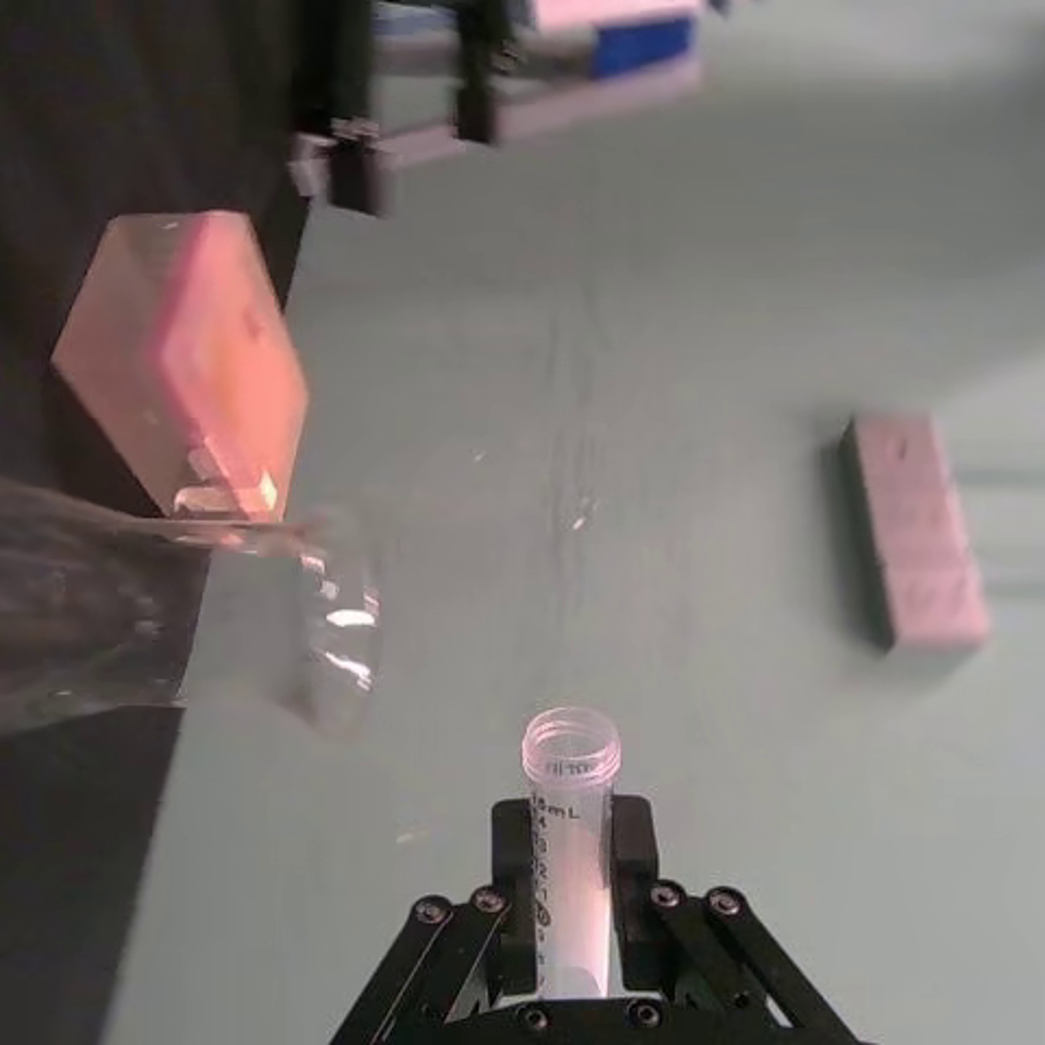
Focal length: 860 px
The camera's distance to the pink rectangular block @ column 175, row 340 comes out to 12.3in.
